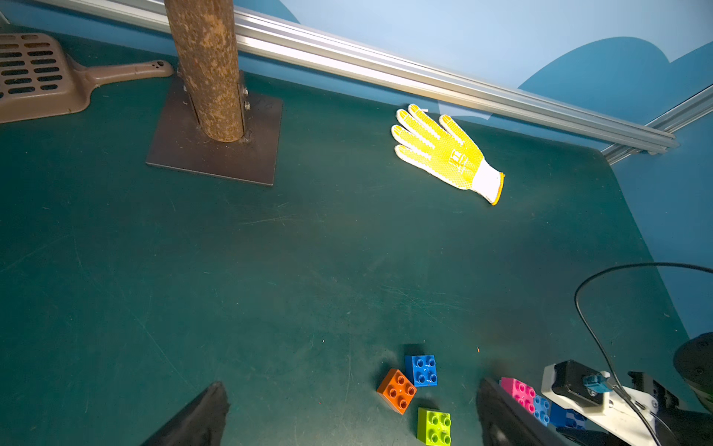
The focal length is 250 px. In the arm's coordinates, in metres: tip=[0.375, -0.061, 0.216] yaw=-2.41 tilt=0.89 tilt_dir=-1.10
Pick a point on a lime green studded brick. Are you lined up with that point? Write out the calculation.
Lime green studded brick: at (434, 422)
Going straight down, the gripper lands at: (296, 354)
Gap right in the image ≈ 0.156 m
Gap up in the image ≈ -0.067 m
Image right, in the arm's axes = (cos(yaw), sin(yaw)) = (cos(-2.41), sin(-2.41)) = (-0.744, -0.668)
Image up, in the arm's axes = (-sin(yaw), cos(yaw)) = (0.668, -0.744)
Move = gap right * image right + gap up * image up = 0.156 * (-0.744, -0.668) + (-0.067) * (0.668, -0.744) = (-0.161, -0.054) m
Target = tip + move = (0.375, -0.061) + (-0.161, -0.054) = (0.214, -0.115) m
Length of the move = sqrt((-0.161)^2 + (-0.054)^2) = 0.170 m
Lined up (within 0.02 m)? 0.170 >= 0.02, so no
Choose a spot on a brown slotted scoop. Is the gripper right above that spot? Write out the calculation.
Brown slotted scoop: at (55, 95)
Going straight down, the gripper lands at: (296, 354)
Gap right in the image ≈ -0.279 m
Gap up in the image ≈ 0.246 m
Image right, in the arm's axes = (cos(yaw), sin(yaw)) = (cos(-2.41), sin(-2.41)) = (-0.744, -0.668)
Image up, in the arm's axes = (-sin(yaw), cos(yaw)) = (0.668, -0.744)
Move = gap right * image right + gap up * image up = -0.279 * (-0.744, -0.668) + 0.246 * (0.668, -0.744) = (0.372, 0.003) m
Target = tip + move = (0.375, -0.061) + (0.372, 0.003) = (0.747, -0.058) m
Length of the move = sqrt(0.372^2 + 0.003^2) = 0.372 m
Lined up (within 0.02 m)? 0.372 >= 0.02, so no
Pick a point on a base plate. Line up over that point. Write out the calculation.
Base plate: at (243, 160)
Going straight down, the gripper lands at: (296, 354)
Gap right in the image ≈ -0.087 m
Gap up in the image ≈ 0.221 m
Image right, in the arm's axes = (cos(yaw), sin(yaw)) = (cos(-2.41), sin(-2.41)) = (-0.744, -0.668)
Image up, in the arm's axes = (-sin(yaw), cos(yaw)) = (0.668, -0.744)
Move = gap right * image right + gap up * image up = -0.087 * (-0.744, -0.668) + 0.221 * (0.668, -0.744) = (0.212, -0.106) m
Target = tip + move = (0.375, -0.061) + (0.212, -0.106) = (0.587, -0.167) m
Length of the move = sqrt(0.212^2 + (-0.106)^2) = 0.237 m
Lined up already (within 0.02 m)? 0.237 >= 0.02, so no
